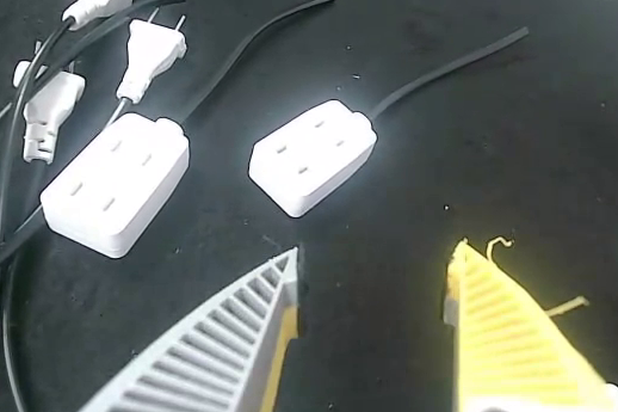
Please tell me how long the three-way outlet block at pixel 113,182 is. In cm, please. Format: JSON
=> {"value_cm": 5.6}
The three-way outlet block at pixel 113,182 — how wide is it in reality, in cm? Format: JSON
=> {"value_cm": 3.3}
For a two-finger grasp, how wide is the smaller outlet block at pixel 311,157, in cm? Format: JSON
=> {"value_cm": 3.2}
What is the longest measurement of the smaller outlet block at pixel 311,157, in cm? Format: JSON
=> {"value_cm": 5.4}
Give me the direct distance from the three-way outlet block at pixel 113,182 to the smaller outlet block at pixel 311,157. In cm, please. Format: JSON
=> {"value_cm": 7.1}
